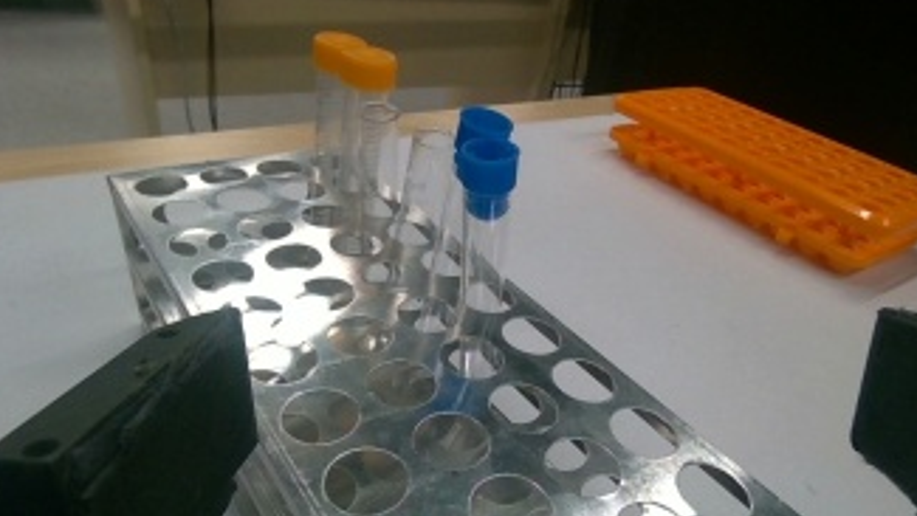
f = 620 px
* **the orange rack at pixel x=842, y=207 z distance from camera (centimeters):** 39.5
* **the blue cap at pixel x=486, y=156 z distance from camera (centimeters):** 17.3
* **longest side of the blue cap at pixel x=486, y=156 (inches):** 0.9
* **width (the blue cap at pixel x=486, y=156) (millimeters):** 15
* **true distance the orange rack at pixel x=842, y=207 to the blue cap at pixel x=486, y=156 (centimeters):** 32.1
